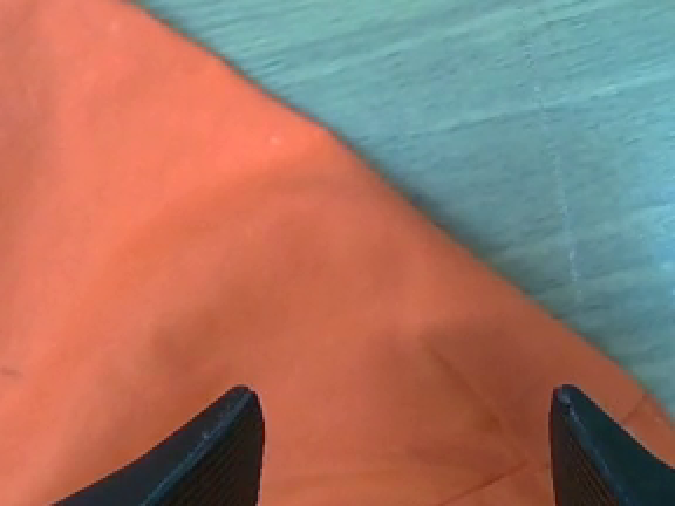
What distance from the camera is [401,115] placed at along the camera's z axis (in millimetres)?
196

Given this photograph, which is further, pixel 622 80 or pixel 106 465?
pixel 106 465

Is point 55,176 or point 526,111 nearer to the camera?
point 526,111

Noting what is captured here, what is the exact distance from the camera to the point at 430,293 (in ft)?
0.620

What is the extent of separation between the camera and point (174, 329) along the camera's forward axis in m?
0.209

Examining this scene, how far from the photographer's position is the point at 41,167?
0.714 ft

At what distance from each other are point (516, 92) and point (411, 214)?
3.4 centimetres

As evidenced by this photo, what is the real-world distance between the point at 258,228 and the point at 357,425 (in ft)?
0.156

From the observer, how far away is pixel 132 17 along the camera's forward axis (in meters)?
0.209

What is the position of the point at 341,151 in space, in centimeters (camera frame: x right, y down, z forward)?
(0.1, -2.1, 19.6)

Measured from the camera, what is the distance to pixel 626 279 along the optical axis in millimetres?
183

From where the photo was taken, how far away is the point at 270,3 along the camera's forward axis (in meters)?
0.204

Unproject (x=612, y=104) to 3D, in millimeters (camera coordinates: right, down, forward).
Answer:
(56, -30, 184)

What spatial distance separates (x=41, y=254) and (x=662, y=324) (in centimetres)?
13.9

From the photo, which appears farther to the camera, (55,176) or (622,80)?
(55,176)

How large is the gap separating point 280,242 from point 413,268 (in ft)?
0.101

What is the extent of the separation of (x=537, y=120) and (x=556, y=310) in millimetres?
39

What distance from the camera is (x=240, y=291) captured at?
205 millimetres

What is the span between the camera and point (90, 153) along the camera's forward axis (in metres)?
0.214

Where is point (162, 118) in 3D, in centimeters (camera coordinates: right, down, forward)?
(-3.8, -3.0, 20.9)

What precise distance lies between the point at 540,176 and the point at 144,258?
0.293ft
